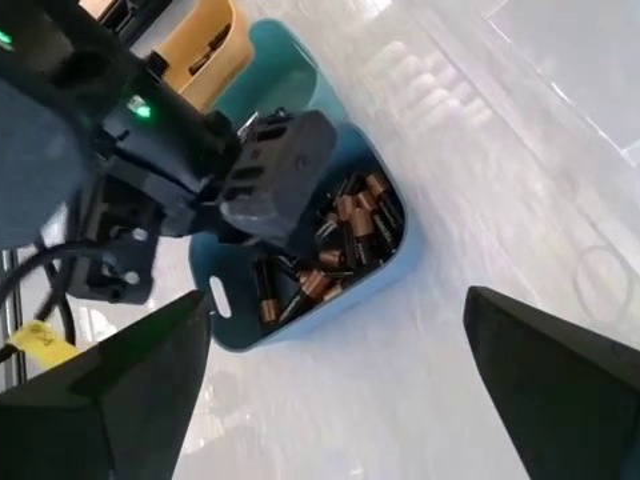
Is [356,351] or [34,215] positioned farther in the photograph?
[356,351]

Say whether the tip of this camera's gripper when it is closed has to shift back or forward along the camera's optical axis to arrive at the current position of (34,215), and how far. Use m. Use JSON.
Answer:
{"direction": "forward", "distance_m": 0.022}

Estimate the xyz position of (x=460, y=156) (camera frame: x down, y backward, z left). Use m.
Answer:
(-0.056, -0.295, -0.094)

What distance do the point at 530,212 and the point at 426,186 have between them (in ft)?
0.223

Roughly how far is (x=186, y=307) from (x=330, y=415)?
0.242 meters

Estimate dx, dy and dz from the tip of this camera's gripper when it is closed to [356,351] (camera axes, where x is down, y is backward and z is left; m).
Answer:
(0.059, -0.194, -0.020)

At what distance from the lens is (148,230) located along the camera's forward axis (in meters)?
0.207

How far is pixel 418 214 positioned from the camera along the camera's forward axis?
0.990 ft

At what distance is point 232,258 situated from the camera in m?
0.340

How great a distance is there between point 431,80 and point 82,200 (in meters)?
0.247

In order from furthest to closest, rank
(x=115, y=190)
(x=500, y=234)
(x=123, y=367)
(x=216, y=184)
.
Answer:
(x=500, y=234)
(x=216, y=184)
(x=115, y=190)
(x=123, y=367)

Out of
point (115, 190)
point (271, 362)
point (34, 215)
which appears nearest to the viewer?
point (34, 215)

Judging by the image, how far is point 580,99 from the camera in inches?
10.43

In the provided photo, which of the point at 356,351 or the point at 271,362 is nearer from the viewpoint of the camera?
the point at 356,351

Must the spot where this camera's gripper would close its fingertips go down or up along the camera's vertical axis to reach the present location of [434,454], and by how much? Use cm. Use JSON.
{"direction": "down", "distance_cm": 11.1}

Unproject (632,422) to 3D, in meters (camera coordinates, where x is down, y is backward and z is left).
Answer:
(0.025, -0.062, -0.044)

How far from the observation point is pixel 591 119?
0.260 meters

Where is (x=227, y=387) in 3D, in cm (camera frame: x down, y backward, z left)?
(12.1, -35.3, 7.7)

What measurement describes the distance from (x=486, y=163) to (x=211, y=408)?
284mm

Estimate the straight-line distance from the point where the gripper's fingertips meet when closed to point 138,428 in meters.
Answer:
0.056

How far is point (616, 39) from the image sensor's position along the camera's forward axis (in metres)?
0.262

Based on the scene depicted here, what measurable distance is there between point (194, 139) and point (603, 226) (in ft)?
0.739

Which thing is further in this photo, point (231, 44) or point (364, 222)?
point (231, 44)

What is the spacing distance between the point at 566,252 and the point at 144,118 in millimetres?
236

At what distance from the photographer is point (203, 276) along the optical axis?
310 millimetres

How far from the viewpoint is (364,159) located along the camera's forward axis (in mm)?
310

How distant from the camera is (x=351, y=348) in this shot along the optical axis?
0.305m
